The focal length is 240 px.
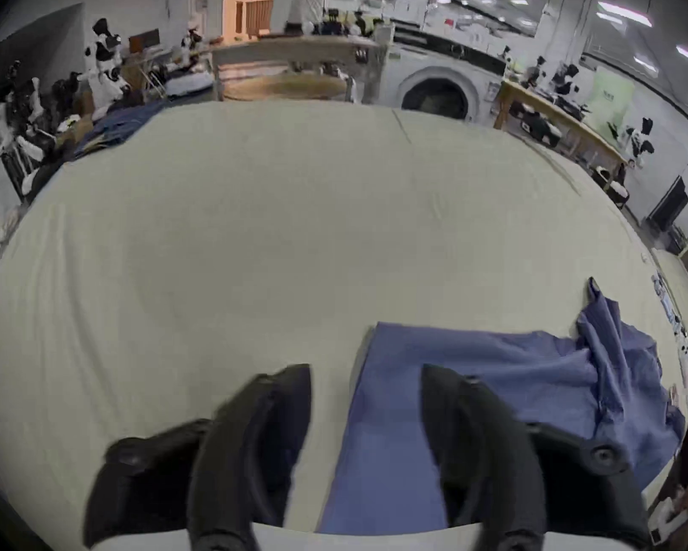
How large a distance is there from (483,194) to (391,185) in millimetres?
166

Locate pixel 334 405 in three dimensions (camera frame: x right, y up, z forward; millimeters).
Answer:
(-8, -96, 162)

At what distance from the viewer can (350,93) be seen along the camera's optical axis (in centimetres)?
108.2

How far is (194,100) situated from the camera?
210.9 centimetres

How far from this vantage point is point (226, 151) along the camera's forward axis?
13.55 inches

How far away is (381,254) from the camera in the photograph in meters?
0.248

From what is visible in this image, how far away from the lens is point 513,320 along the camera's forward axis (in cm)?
21.4

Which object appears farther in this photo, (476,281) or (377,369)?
(476,281)

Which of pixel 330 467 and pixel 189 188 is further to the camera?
pixel 189 188

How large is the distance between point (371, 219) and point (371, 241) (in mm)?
35

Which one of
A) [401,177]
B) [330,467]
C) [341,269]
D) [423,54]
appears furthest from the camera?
[423,54]

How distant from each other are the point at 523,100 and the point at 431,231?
49.10 inches

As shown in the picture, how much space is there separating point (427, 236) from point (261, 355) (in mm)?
216

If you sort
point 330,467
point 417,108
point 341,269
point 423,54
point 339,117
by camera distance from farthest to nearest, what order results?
point 417,108, point 423,54, point 339,117, point 341,269, point 330,467

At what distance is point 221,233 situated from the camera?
0.795 ft

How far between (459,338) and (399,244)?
0.119m

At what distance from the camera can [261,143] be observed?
36.7 cm

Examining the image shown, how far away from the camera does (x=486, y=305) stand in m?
0.222

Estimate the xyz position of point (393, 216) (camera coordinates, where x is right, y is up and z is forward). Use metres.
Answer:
(0.059, 0.072, 0.284)

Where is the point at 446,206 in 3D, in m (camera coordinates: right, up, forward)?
(0.143, 0.095, 0.309)

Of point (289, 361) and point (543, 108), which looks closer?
point (289, 361)

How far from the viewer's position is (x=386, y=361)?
0.178 metres

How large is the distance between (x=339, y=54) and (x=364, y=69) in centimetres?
20.8
